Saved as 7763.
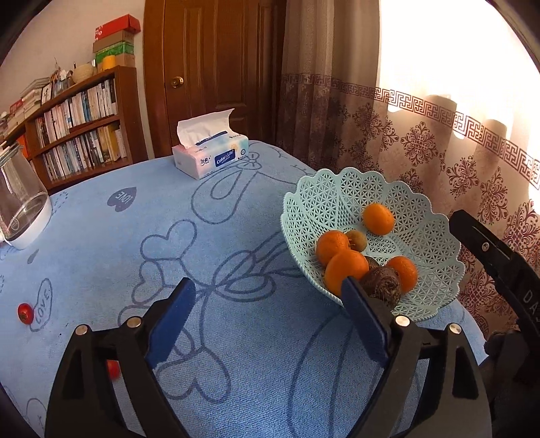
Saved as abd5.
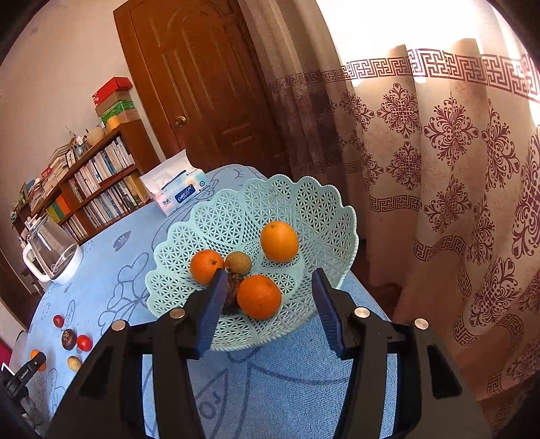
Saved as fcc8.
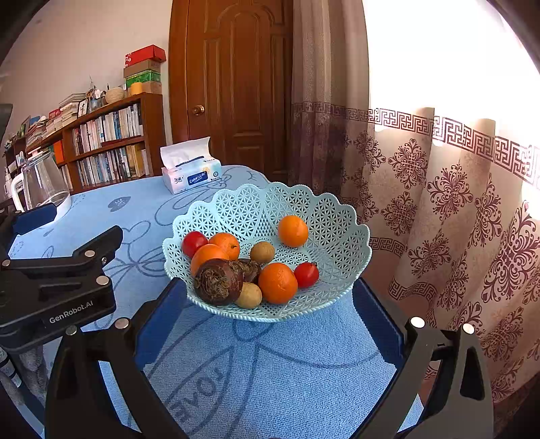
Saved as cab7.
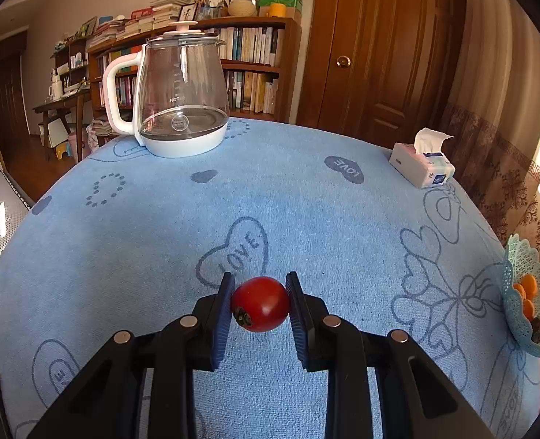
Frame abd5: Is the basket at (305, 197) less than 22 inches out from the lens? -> yes
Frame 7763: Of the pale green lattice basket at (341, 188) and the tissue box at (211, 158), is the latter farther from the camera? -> yes
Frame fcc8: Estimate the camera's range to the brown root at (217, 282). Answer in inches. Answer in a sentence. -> The brown root at (217, 282) sits about 6.1 inches away.
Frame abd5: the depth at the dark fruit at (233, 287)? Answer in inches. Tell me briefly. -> Roughly 7.5 inches.
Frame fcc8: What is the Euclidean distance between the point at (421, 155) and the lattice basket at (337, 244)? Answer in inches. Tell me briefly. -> Estimated: 18.0 inches.
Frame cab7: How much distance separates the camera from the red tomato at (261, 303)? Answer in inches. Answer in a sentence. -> The depth is 4.2 inches.
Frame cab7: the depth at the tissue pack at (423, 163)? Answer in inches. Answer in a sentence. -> I'd estimate 12.5 inches.
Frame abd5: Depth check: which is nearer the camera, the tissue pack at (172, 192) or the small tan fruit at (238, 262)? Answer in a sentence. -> The small tan fruit sits closer.
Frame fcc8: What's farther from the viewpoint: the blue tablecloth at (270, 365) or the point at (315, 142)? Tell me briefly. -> Looks like the point at (315, 142).
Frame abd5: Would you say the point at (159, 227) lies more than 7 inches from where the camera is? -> yes
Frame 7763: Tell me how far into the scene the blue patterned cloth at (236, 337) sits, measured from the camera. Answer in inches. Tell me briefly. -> Looks like 6.1 inches.
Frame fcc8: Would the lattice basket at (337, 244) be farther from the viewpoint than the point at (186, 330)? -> yes
